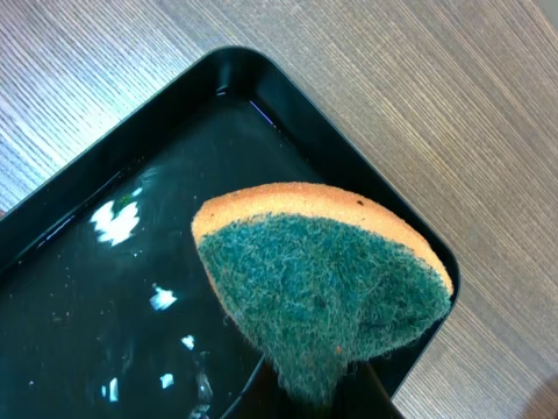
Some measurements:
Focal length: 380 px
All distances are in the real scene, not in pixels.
Going straight from pixel (28, 118) to pixel (63, 335) covers 11.0 cm.
The camera sees pixel (23, 373) at a depth of 18.8 cm.
Subtracting the depth of pixel (63, 335) from that of pixel (410, 130) gives 6.4 cm.
Measured point to point, pixel (410, 130) and pixel (167, 93) are 16.2 cm apart.
The 3D distance between pixel (230, 85) and pixel (130, 19) comes to 6.8 cm.
The distance from the camera to pixel (230, 85) is 21.8 cm.
The distance from the camera to pixel (130, 19) is 22.2 cm.
